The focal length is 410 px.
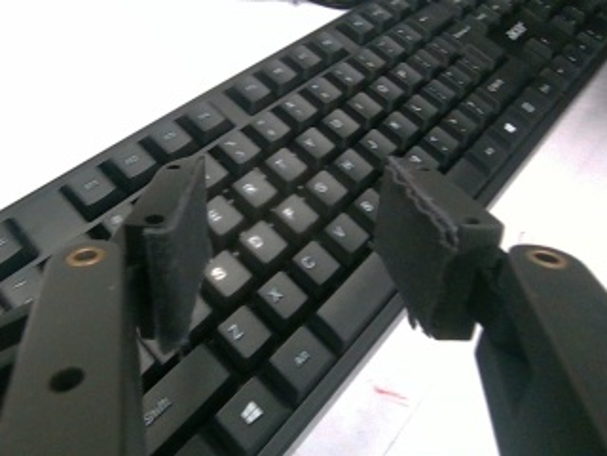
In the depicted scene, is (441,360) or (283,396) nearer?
(283,396)

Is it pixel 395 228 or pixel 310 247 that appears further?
pixel 310 247

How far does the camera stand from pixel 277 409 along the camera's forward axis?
12.8cm

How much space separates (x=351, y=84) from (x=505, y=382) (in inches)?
6.50

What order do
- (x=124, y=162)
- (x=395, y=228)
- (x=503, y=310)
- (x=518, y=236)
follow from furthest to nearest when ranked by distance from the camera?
(x=518, y=236) > (x=124, y=162) > (x=395, y=228) > (x=503, y=310)

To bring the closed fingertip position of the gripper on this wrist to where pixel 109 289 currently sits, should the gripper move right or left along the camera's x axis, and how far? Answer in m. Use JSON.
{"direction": "left", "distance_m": 0.027}

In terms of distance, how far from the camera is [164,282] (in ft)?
0.262

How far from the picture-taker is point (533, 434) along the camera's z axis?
0.063m

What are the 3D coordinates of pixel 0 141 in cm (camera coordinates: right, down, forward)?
(-13.4, -3.8, 16.9)

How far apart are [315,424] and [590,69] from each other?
0.275 metres

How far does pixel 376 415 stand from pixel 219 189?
104 millimetres

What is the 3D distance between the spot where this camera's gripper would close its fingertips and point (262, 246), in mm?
47

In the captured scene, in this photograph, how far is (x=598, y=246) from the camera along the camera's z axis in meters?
0.218

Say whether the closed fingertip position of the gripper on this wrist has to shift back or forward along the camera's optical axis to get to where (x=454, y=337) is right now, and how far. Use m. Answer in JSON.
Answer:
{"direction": "back", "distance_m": 0.018}

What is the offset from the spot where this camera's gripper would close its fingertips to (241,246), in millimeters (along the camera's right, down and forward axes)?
(-18, 11, 44)

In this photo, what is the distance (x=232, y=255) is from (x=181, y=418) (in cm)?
5.6

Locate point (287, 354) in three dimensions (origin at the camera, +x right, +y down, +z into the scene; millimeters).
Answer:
(-6, 42, 137)

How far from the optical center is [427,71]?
0.741ft

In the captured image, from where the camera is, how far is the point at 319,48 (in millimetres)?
215

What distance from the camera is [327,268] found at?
0.155 meters

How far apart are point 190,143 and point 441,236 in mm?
117

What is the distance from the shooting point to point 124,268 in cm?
7.2

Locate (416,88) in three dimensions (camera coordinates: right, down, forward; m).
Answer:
(0.058, -0.073, 0.221)

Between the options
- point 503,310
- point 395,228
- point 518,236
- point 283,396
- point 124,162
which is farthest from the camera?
point 518,236

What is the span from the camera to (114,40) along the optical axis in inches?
8.54

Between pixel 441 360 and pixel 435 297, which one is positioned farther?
pixel 441 360

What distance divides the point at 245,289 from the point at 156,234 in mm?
72
